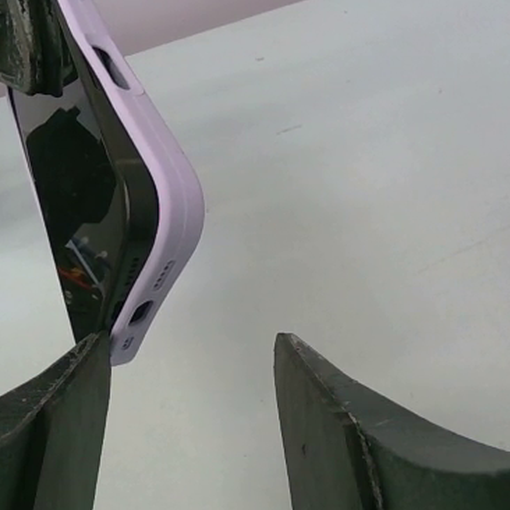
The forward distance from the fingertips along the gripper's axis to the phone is 14 mm.
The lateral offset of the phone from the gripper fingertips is 17 mm left.
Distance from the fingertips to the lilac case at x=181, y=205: 47 mm.
